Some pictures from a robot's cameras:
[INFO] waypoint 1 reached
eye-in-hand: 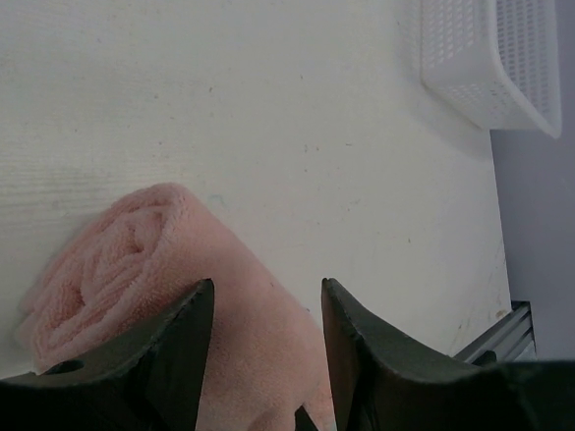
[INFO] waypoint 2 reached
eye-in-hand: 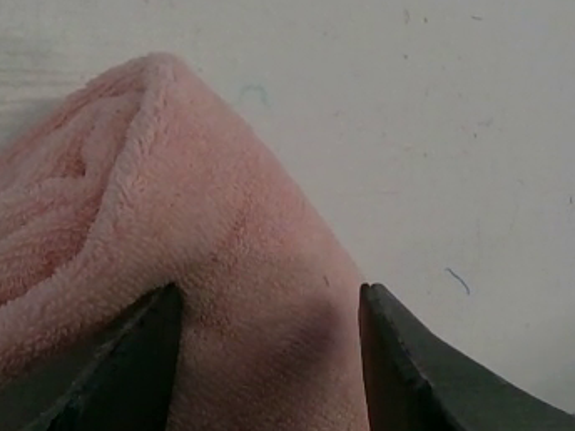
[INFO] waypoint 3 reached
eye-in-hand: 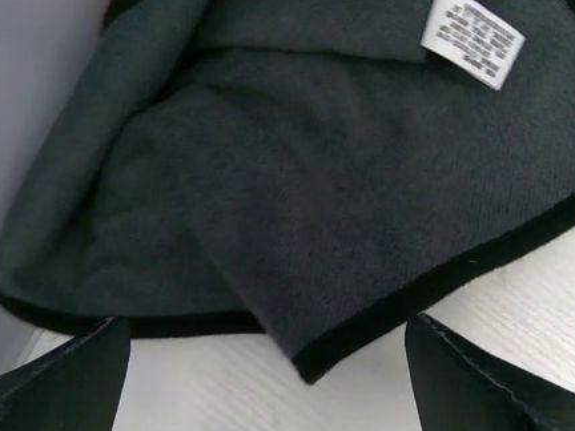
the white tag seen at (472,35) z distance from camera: 173 millimetres
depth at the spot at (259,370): 214 millimetres
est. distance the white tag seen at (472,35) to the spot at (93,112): 142 millimetres
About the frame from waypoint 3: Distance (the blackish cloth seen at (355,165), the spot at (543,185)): 68 millimetres
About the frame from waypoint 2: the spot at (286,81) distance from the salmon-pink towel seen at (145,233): 143 millimetres
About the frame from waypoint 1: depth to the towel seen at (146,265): 125 millimetres
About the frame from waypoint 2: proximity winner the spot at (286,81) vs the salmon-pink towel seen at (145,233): the salmon-pink towel seen at (145,233)
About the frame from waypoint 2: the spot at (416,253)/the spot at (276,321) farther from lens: the spot at (416,253)
